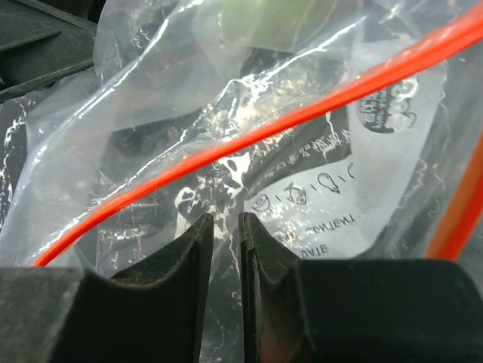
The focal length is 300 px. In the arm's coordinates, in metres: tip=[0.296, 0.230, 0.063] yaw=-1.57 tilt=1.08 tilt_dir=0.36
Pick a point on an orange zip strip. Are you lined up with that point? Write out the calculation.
Orange zip strip: pixel (463, 32)
Where the gripper would land if lowered vertically: (267, 216)
Error right in the picture ≈ 0.106 m
Error up in the picture ≈ 0.088 m
Picture right, in the arm's axes = (cos(yaw), sin(yaw)) = (cos(-1.57), sin(-1.57)) = (0.001, -1.000)
Picture up, in the arm's axes = (-sin(yaw), cos(yaw)) = (1.000, 0.001)
Move = error right * picture right + error up * picture up = 0.106 * (0.001, -1.000) + 0.088 * (1.000, 0.001) = (0.088, -0.106) m
New position = tip + move = (0.296, 0.230) + (0.088, -0.106) = (0.384, 0.124) m
Length of the move = sqrt(0.088^2 + (-0.106)^2) = 0.138 m
Lined up (within 0.02 m)? 0.138 >= 0.02, so no
